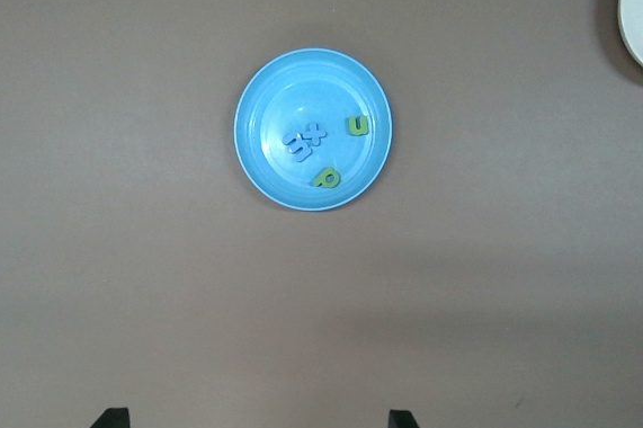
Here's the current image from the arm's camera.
Give me the width of the blue plate, please.
Answer:
about 19.9 centimetres
Range to the blue plate?
Answer:
about 56.7 centimetres
